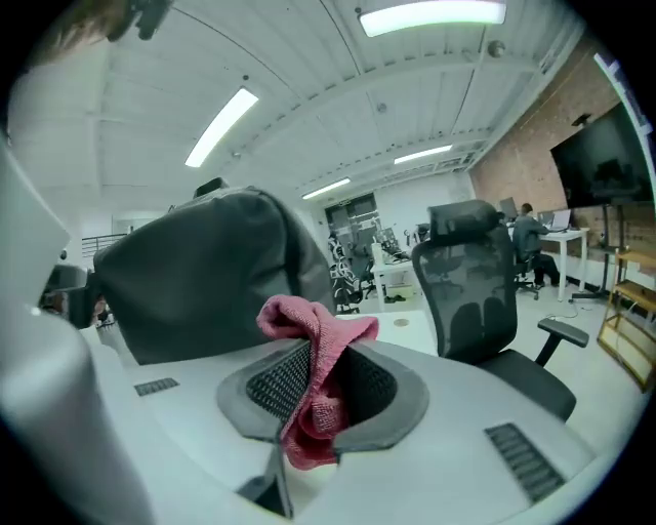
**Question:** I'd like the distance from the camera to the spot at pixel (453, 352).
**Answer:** It's roughly 18.3 inches from the lens.

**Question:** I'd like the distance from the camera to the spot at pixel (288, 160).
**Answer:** It's roughly 102.9 inches from the lens.

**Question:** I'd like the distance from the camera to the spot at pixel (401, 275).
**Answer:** It's roughly 99.6 inches from the lens.

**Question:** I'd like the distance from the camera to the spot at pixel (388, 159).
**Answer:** It's roughly 114.5 inches from the lens.

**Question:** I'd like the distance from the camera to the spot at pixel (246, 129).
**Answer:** It's roughly 62.1 inches from the lens.

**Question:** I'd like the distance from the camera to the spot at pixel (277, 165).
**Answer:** It's roughly 105.5 inches from the lens.

